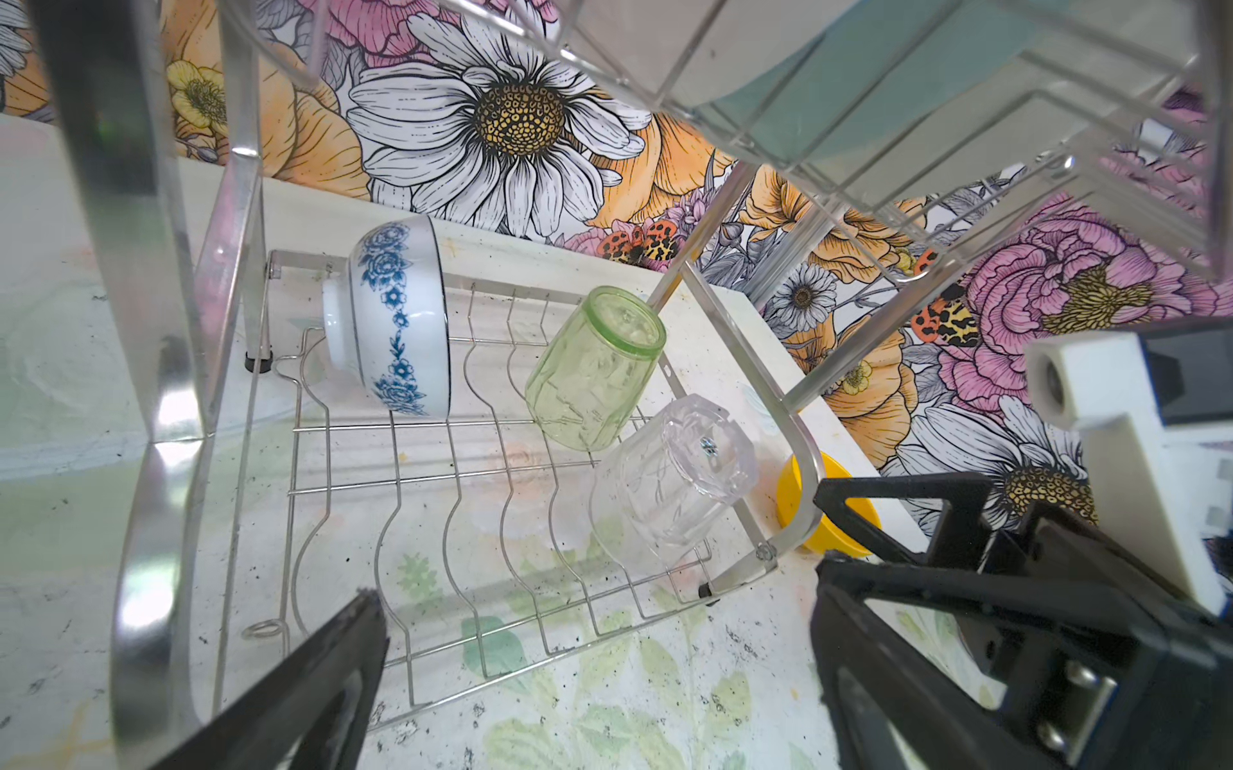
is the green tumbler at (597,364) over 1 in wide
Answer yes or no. Yes.
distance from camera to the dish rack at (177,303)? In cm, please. Somewhere near 9.4 cm.
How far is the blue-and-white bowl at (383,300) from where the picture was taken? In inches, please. The blue-and-white bowl at (383,300) sits about 8.5 in away.
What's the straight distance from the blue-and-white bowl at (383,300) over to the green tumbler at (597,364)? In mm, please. They're about 129 mm apart.
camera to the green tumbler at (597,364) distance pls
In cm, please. Estimated at 28.3 cm.
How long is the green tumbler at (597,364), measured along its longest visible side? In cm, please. Around 11.4 cm, longest side.
